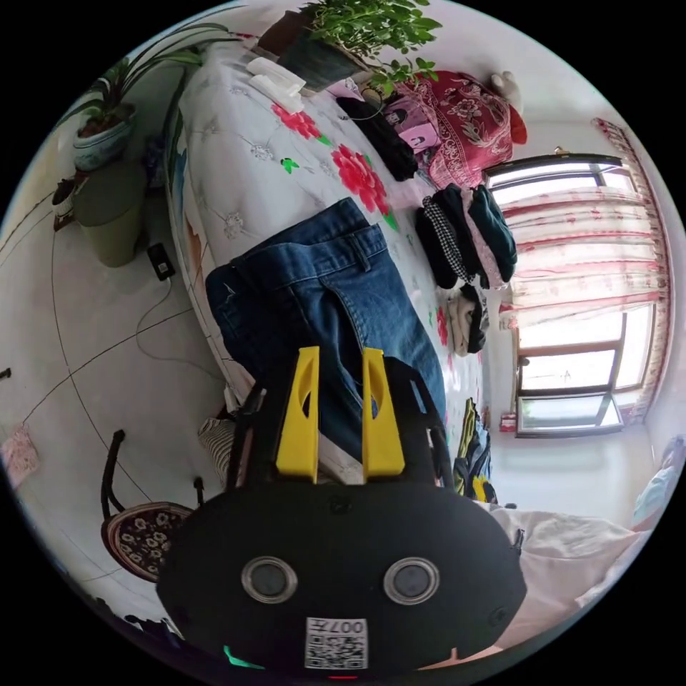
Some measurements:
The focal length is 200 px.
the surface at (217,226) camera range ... 0.205 m
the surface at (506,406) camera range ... 2.100 m
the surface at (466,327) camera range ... 0.761 m
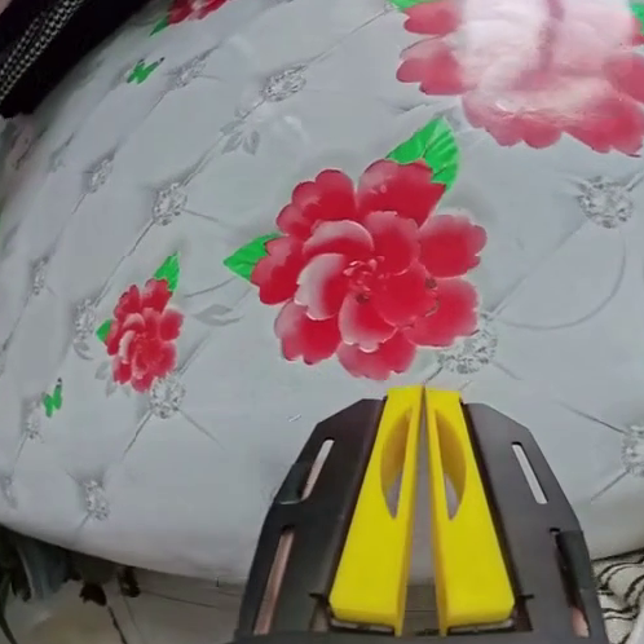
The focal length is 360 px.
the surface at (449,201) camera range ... 0.173 m
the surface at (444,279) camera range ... 0.166 m
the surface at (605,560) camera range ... 0.116 m
